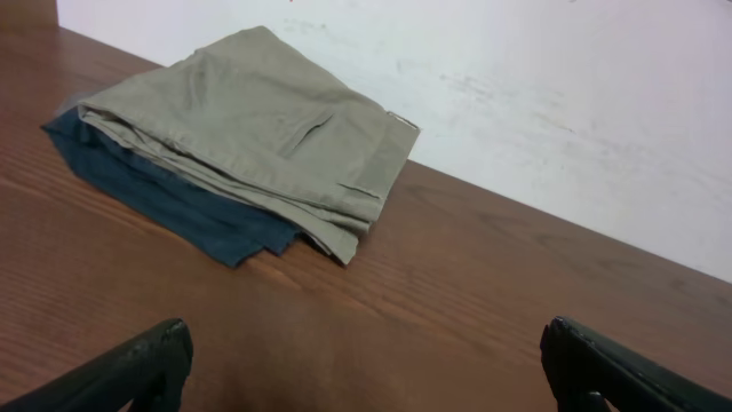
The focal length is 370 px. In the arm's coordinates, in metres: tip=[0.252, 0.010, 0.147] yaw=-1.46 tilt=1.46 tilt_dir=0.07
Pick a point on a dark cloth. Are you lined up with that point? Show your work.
Dark cloth: at (230, 229)
Where the gripper would land if lowered straight down: below the picture
Gap right in the picture: about -0.073 m
Gap up in the picture: about 0.193 m
Picture right, in the arm's axes = (cos(yaw), sin(yaw)) = (cos(-1.46), sin(-1.46)) = (0.111, -0.994)
Picture up, in the arm's axes = (-sin(yaw), cos(yaw)) = (0.994, 0.111)
Move = gap right * picture right + gap up * picture up = -0.073 * (0.111, -0.994) + 0.193 * (0.994, 0.111) = (0.184, 0.094) m
Goal = tip + move = (0.252, 0.010) + (0.184, 0.094) = (0.436, 0.104) m
Length of the move = sqrt(0.184^2 + 0.094^2) = 0.207 m
Lined up (within 0.02 m)? 0.207 >= 0.02, so no
